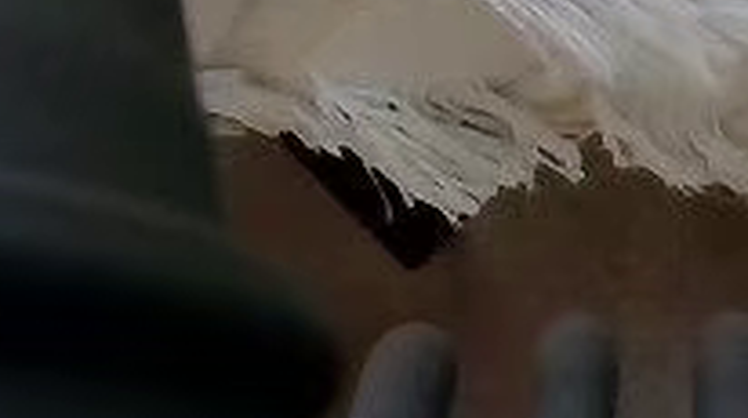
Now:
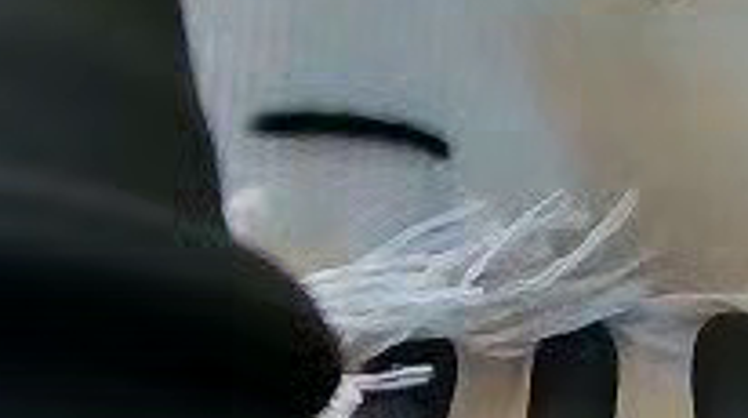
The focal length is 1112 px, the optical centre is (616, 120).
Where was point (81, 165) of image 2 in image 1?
on the gripper
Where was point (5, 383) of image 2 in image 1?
on the gripper
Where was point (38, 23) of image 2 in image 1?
on the gripper
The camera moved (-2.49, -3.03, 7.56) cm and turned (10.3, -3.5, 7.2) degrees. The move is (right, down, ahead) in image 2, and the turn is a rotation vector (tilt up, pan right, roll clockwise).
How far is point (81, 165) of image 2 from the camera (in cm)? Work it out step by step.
In image 1: it moves with the camera, so can't triangulate
Depth ≈ 4.7 cm
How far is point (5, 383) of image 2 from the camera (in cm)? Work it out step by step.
In image 1: it moves with the camera, so can't triangulate
Depth ≈ 4.4 cm
